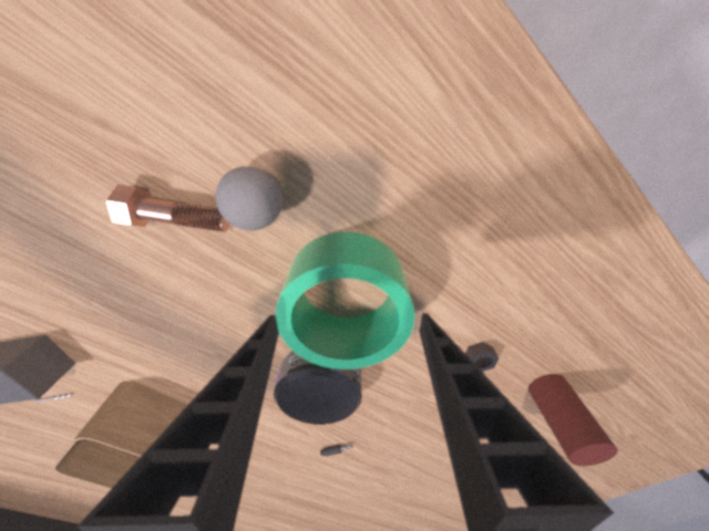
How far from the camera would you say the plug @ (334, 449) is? 0.367m
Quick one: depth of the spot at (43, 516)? 0.501m
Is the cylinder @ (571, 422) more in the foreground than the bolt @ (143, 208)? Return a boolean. False
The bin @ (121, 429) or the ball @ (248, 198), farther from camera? The bin
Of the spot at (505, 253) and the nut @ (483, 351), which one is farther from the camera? The nut @ (483, 351)
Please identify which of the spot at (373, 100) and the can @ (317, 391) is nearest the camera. The spot at (373, 100)
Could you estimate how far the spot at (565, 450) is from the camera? 0.256m
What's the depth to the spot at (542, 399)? 0.289m
